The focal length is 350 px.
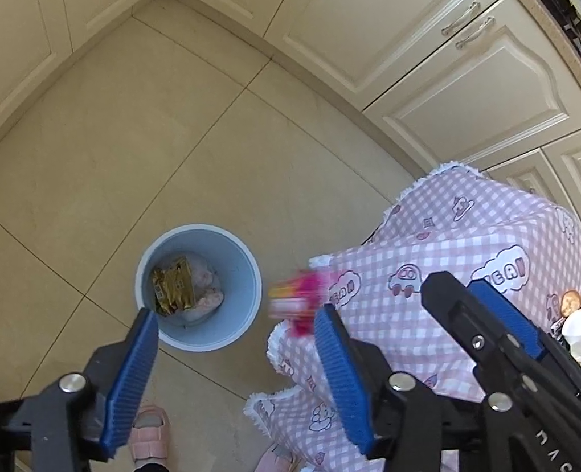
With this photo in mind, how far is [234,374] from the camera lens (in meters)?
0.878

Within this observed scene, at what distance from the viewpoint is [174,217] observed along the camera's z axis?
88.9cm

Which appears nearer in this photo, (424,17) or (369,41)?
(424,17)

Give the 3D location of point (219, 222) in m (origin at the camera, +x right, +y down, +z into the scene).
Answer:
(-0.192, -0.037, 0.936)

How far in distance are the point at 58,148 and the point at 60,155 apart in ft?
0.071

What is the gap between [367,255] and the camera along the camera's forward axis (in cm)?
56.3

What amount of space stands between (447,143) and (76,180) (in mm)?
1107

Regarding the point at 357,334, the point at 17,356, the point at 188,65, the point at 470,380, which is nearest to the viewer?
the point at 470,380

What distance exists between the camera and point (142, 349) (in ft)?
0.313

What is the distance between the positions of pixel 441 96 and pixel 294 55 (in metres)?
0.478

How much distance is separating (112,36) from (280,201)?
772 millimetres

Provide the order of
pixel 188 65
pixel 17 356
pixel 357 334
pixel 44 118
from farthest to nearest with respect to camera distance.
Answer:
pixel 188 65
pixel 44 118
pixel 17 356
pixel 357 334

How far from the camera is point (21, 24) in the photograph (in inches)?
18.95

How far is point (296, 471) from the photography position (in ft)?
2.897

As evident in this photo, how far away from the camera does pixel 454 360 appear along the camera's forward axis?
349 mm

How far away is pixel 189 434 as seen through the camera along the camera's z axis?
0.804 m

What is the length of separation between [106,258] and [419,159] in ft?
3.409

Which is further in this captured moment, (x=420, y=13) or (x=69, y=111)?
(x=69, y=111)

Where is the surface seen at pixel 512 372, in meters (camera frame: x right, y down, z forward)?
(0.078, 0.046, 0.096)

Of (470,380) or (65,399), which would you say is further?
(470,380)

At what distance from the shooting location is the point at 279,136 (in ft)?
3.468

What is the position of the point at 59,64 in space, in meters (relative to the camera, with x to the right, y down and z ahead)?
(-0.620, -0.480, 0.724)

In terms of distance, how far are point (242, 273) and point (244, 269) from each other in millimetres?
18
